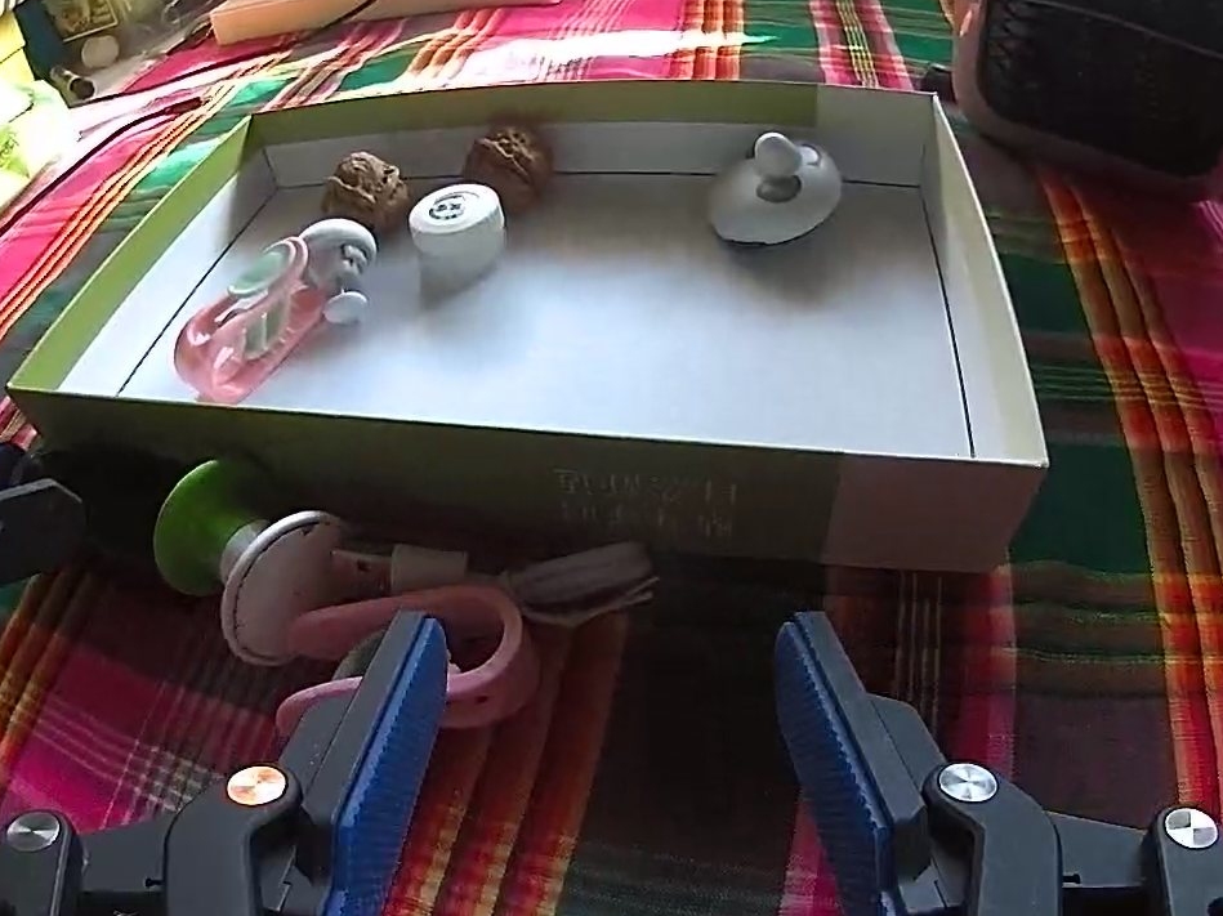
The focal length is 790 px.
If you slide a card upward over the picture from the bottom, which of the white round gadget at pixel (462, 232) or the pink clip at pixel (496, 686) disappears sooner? the pink clip
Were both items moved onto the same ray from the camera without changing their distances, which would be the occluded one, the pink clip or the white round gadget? the white round gadget
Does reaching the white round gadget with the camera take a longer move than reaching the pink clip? yes
